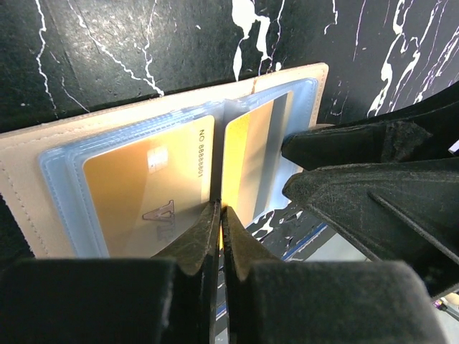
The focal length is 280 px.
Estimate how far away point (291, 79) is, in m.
0.14
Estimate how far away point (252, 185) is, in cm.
16.6
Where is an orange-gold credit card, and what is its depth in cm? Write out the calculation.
Location: (148, 184)
Edges: (97, 215), (210, 174)
Span in the image = √((210 − 97)² + (215 − 174)²) = 120 px
Actual span ≈ 5.1 cm
Depth = focal length × actual span / span in the image = 280 × 5.1 / 120 = 11.9 cm
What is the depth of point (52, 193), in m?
0.09
